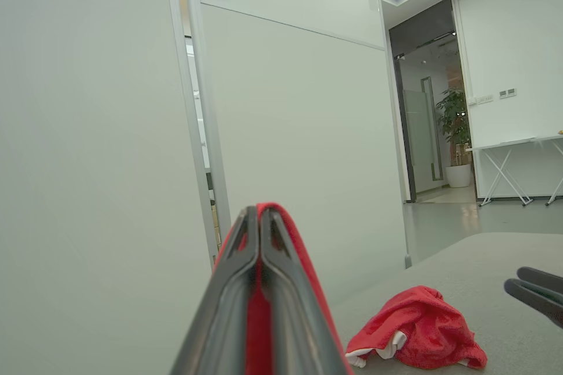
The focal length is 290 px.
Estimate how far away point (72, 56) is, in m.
0.628
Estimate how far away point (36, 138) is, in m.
0.589
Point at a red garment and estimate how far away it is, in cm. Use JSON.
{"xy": [416, 313], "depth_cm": 45.3}
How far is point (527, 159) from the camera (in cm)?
301.2
